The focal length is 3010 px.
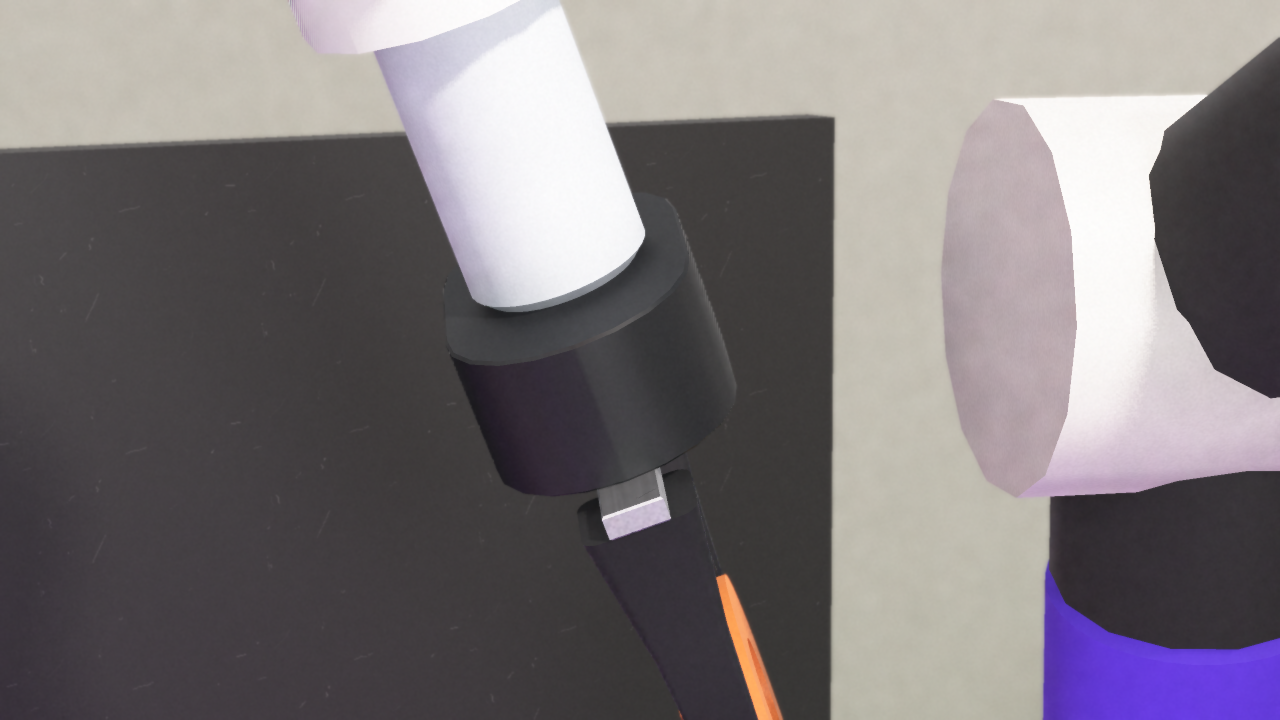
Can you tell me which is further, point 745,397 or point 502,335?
point 745,397

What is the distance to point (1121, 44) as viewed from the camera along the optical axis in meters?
3.658

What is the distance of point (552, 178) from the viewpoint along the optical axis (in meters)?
0.649

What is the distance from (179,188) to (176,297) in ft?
0.126

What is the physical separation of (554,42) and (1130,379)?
0.145 meters

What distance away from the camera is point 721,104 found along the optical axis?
3.483 metres

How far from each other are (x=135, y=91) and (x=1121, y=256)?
8.987ft

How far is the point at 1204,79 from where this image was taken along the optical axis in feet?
12.156

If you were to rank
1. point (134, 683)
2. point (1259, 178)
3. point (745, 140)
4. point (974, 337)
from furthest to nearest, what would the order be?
point (745, 140) > point (134, 683) > point (974, 337) > point (1259, 178)

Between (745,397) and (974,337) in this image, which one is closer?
(974,337)

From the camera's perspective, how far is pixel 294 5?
0.640 metres

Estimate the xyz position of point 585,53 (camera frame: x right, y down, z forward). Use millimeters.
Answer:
(-62, -348, 3416)

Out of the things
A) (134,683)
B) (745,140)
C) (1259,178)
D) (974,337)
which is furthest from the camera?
(745,140)

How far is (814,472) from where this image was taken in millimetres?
1199

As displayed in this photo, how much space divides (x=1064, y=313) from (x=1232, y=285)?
0.035 metres

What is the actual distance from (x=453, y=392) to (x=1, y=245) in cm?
18.1

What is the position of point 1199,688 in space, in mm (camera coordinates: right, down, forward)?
(120, 71, 647)

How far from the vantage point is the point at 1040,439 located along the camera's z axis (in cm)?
60.9

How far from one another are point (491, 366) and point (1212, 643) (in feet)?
0.541

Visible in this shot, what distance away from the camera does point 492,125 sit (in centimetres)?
64.2

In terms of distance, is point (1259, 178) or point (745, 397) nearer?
point (1259, 178)

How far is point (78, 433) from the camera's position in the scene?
1.047m

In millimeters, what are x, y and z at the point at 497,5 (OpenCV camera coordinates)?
(-29, -73, 620)
